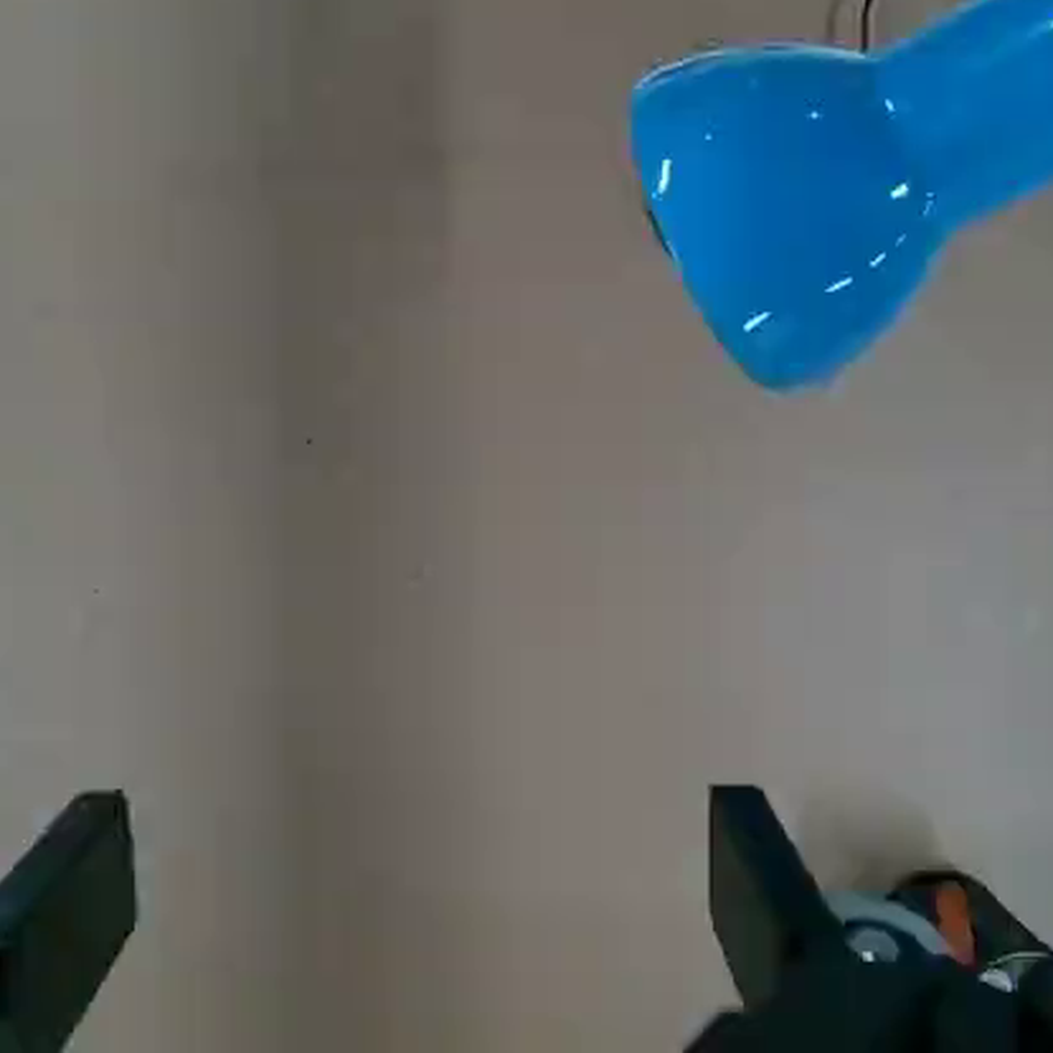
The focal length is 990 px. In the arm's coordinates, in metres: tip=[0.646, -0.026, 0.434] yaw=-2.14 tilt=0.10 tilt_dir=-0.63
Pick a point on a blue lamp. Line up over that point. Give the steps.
Blue lamp: pixel (810, 171)
Going straight down, the gripper lands at: (467, 533)
Error right in the picture ≈ 0.097 m
Error up in the picture ≈ 0.125 m
Picture right, in the arm's axes = (cos(yaw), sin(yaw)) = (cos(-2.14), sin(-2.14)) = (-0.539, -0.842)
Picture up, in the arm's axes = (-sin(yaw), cos(yaw)) = (0.842, -0.539)
Move = error right × picture right + error up × picture up = 0.097 × (-0.539, -0.842) + 0.125 × (0.842, -0.539) = (0.053, -0.149) m
Goal = tip + move = (0.646, -0.026) + (0.053, -0.149) = (0.699, -0.175) m
Length of the move = √(0.053² + (-0.149)²) = 0.158 m
Already lined up (within 0.02 m)? 0.158 ≥ 0.02, so no
